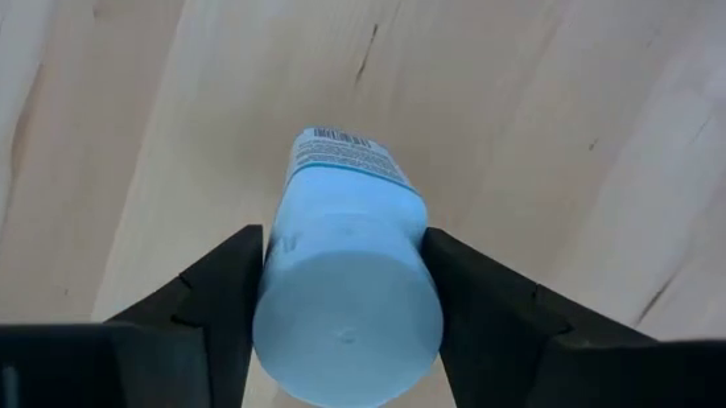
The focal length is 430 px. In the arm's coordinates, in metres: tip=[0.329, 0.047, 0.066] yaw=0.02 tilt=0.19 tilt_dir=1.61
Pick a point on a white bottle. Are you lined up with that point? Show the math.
White bottle: at (349, 322)
Where the gripper would land: (346, 248)
Error right in the image ≈ -0.001 m
Error up in the image ≈ -0.006 m
Image right, in the arm's axes = (cos(yaw), sin(yaw)) = (cos(0.02), sin(0.02)) = (1.000, 0.020)
Image up, in the arm's axes = (-sin(yaw), cos(yaw)) = (-0.020, 1.000)
Move = error right * image right + error up * image up = -0.001 * (1.000, 0.020) + (-0.006) * (-0.020, 1.000) = (-0.001, -0.006) m
Goal = tip + move = (0.329, 0.047) + (-0.001, -0.006) = (0.328, 0.041) m
Distance to move = sqrt((-0.001)^2 + (-0.006)^2) = 0.006 m
Lined up (within 0.02 m)? 0.006 < 0.02, so yes
